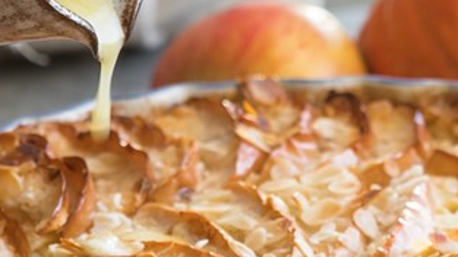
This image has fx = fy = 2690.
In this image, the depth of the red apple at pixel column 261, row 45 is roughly 42.0 in.
